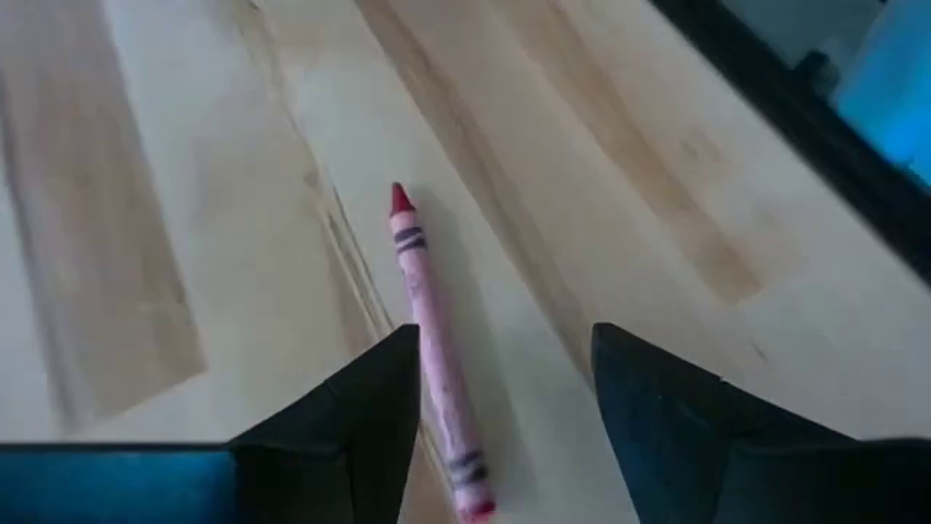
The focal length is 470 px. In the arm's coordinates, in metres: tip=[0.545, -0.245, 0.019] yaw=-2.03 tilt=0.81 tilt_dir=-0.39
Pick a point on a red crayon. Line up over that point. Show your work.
Red crayon: at (434, 350)
Going straight down, the gripper lands at: (512, 366)
Error right in the image ≈ -0.020 m
Error up in the image ≈ 0.004 m
Image right, in the arm's axes = (cos(yaw), sin(yaw)) = (cos(-2.03), sin(-2.03)) = (-0.443, -0.896)
Image up, in the arm's axes = (-sin(yaw), cos(yaw)) = (0.896, -0.443)
Move = error right * image right + error up * image up = -0.020 * (-0.443, -0.896) + 0.004 * (0.896, -0.443) = (0.012, 0.016) m
Goal = tip + move = (0.545, -0.245) + (0.012, 0.016) = (0.557, -0.229) m
Length of the move = sqrt(0.012^2 + 0.016^2) = 0.02000 m
Lined up to begin with (within 0.02 m)? 0.02000 >= 0.02, so no
